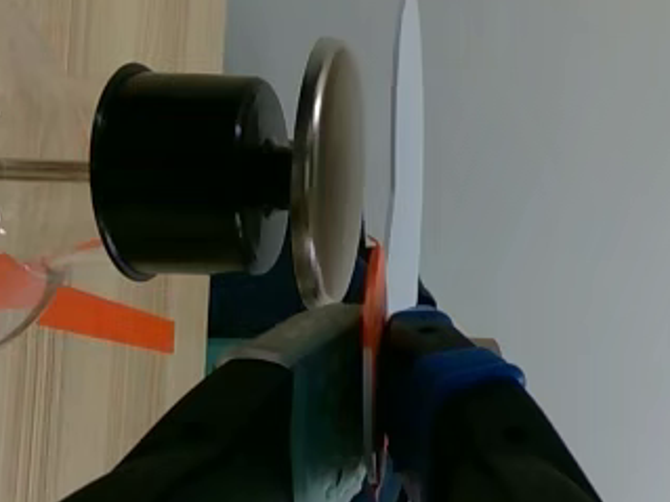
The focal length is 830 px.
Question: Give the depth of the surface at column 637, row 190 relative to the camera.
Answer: 972 millimetres.

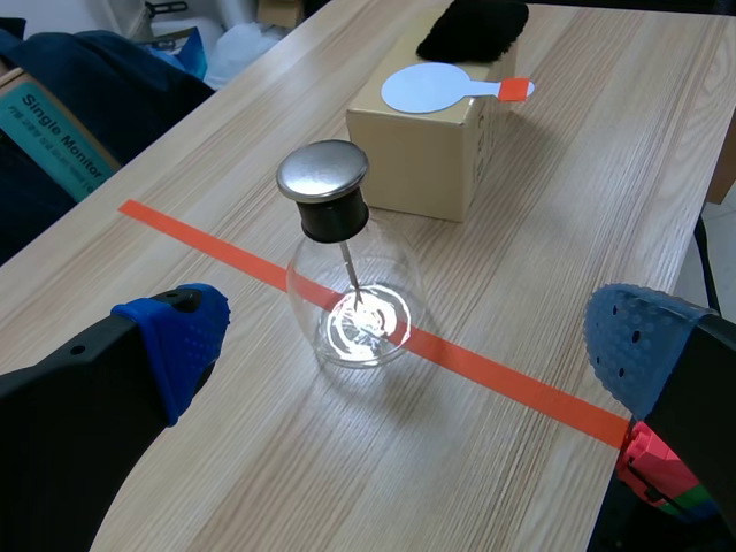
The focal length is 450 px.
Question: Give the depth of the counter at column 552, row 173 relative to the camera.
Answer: 417 millimetres.

